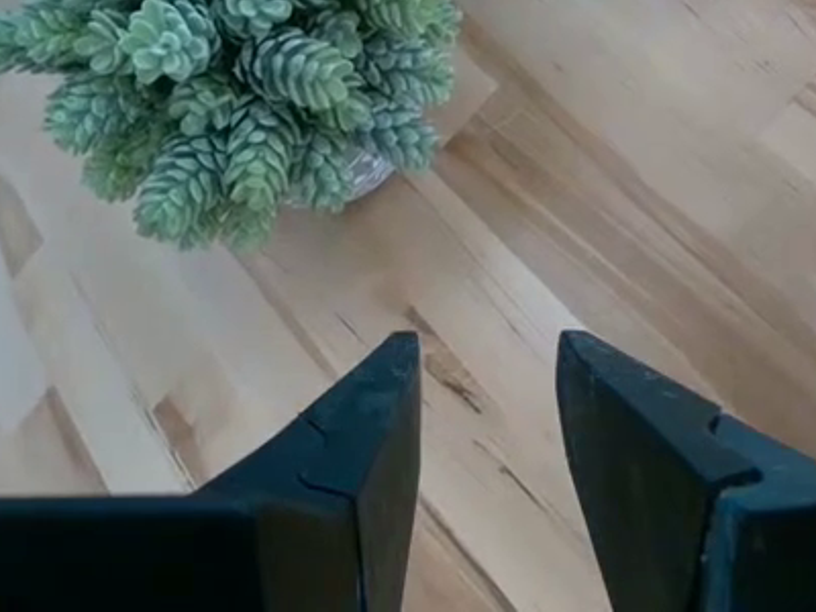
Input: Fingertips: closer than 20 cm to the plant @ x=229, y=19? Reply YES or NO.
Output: YES
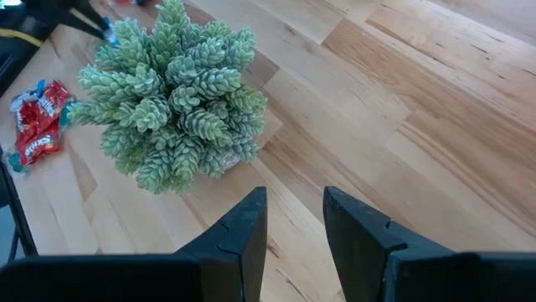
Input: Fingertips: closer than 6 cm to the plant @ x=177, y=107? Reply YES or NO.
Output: NO
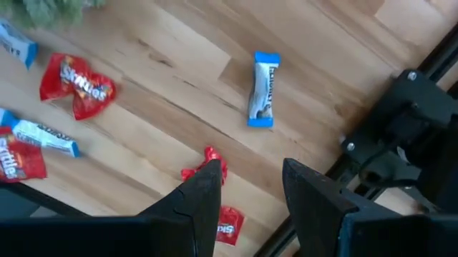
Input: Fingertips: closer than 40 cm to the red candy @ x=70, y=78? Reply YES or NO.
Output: YES
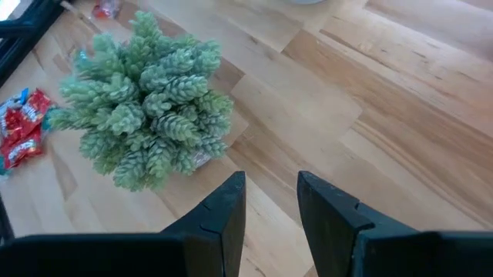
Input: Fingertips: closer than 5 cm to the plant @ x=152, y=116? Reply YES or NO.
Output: NO
